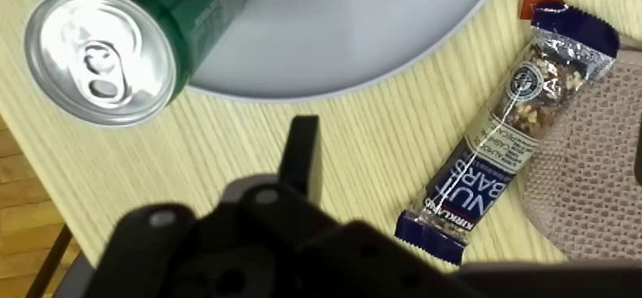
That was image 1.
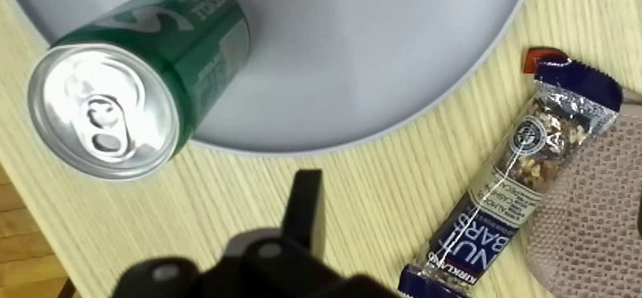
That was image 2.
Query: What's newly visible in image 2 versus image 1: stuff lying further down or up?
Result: Up.
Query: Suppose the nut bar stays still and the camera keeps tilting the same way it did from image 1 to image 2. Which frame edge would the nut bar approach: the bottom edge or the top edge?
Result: The bottom edge.
